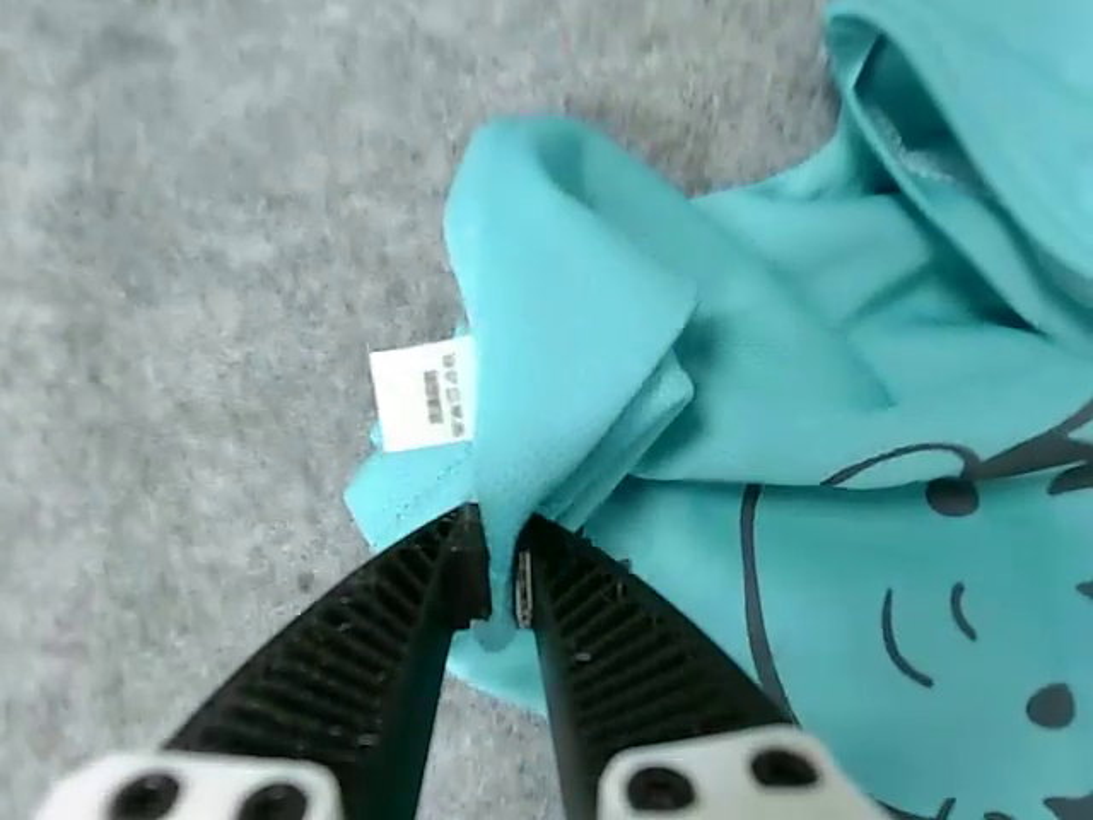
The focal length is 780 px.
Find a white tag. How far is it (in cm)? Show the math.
Location: (422, 395)
Edge pixels: (418, 345), (435, 445)
Apparent size = √((435 − 418)² + (445 − 345)²) = 101 px
True size ≈ 1.9 cm
Depth = focal length × true size / apparent size = 780 × 1.9 / 101 = 14.7 cm
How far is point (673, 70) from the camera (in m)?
0.144
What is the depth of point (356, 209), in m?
0.146
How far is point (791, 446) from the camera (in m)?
0.130
